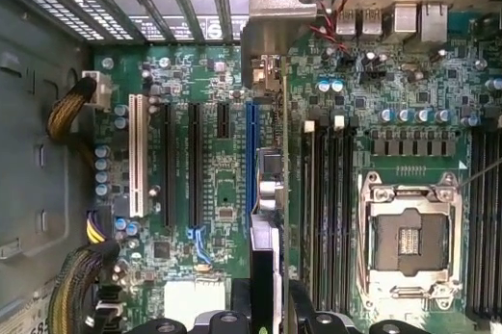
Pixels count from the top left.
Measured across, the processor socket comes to 75 millimeters.
